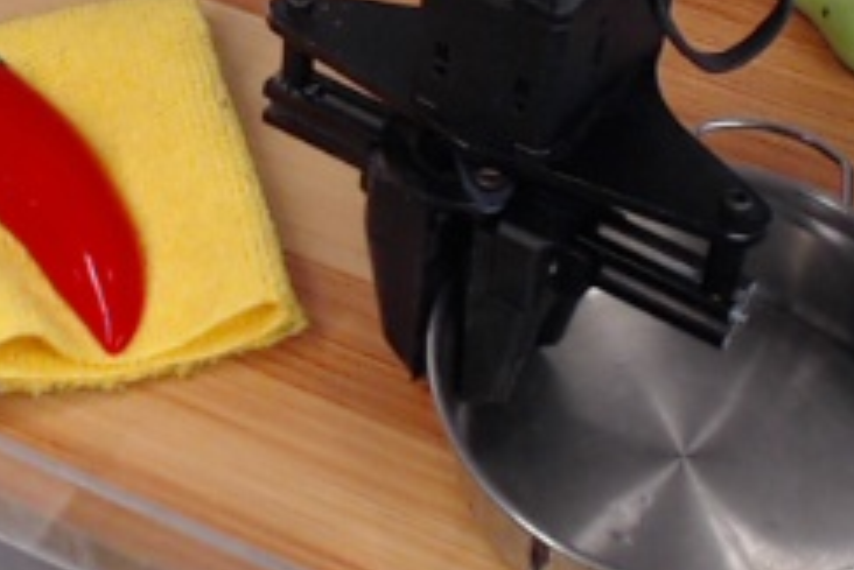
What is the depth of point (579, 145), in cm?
37.7
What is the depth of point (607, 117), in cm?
38.3
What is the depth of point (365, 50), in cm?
39.6
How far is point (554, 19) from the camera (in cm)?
35.2
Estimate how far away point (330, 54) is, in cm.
39.6
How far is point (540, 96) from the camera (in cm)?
36.4
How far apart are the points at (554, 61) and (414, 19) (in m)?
0.05
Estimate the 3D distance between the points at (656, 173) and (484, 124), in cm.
3.1
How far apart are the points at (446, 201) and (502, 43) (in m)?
0.05
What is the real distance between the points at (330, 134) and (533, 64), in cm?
6.3
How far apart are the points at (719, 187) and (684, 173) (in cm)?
0.7
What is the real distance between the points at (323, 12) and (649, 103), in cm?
6.4
